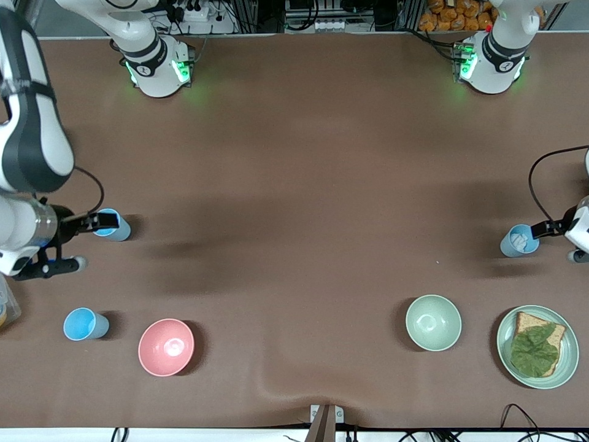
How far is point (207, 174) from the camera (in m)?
1.187
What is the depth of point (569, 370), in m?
0.968
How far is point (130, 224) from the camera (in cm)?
113.7
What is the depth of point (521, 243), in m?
1.001
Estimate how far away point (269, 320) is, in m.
1.037
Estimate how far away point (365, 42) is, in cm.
132.7
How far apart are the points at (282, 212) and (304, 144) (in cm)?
22.5
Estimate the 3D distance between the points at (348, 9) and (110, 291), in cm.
177.2
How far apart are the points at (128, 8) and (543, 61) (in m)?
1.241
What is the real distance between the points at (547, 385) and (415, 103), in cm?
84.4
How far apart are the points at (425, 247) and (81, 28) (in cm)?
247.5
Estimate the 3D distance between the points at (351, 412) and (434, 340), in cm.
26.3
